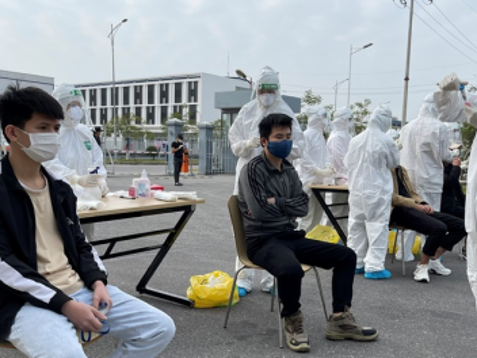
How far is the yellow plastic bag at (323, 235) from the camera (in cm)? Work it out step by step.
Opposite edges: (306, 232), (340, 239)
Real size ~ 31.5 cm
Size in pixels = sqrt((340 - 306)**2 + (239 - 232)**2) = 35 px
Focal length ~ 450 px
Depth = focal length * real size / size in pixels = 450 * 31.5 / 35 = 405.0 cm
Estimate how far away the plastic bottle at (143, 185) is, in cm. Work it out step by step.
Opposite edges: (143, 169), (143, 197)
Real size ~ 22.5 cm
Size in pixels = 197 - 169 = 28 px
Depth = focal length * real size / size in pixels = 450 * 22.5 / 28 = 361.6 cm
